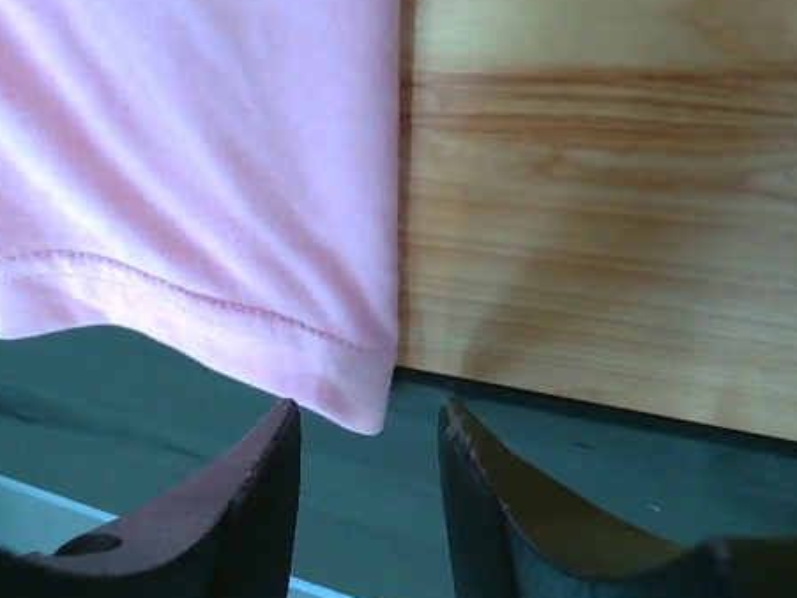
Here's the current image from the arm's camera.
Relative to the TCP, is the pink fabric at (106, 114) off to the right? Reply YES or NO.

NO

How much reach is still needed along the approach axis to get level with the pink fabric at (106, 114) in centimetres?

4.1

